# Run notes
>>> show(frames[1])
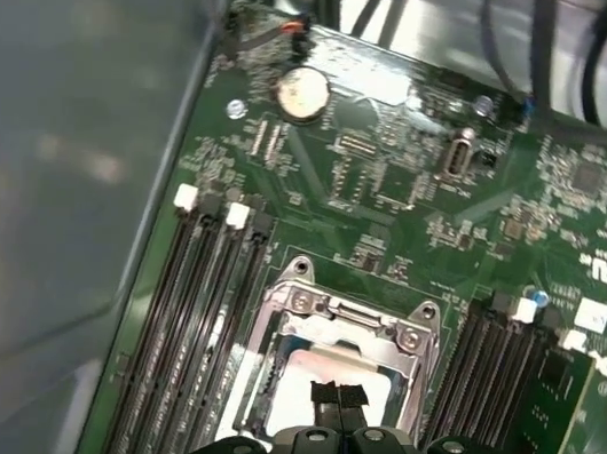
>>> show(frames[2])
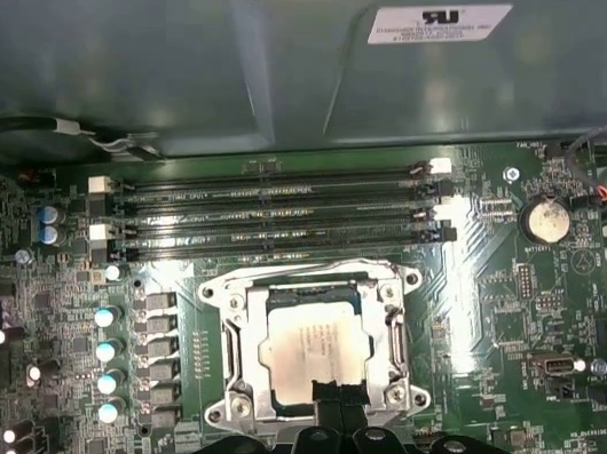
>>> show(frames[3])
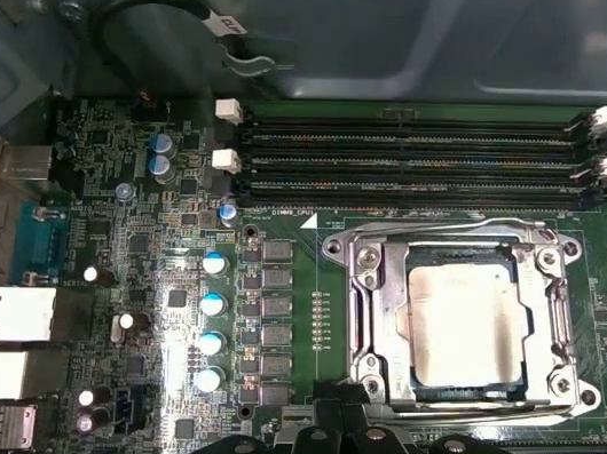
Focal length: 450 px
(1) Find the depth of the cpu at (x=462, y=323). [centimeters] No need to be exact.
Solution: 16cm
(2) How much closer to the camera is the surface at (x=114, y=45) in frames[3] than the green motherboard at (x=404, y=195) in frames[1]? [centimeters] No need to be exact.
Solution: 3cm
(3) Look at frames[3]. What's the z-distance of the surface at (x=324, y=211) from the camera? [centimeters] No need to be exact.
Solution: 18cm
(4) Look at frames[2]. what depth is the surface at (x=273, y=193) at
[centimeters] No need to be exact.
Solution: 21cm
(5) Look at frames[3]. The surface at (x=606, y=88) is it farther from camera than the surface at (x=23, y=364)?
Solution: yes
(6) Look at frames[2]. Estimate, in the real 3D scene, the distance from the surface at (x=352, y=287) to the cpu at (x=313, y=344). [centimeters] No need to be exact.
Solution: 3cm
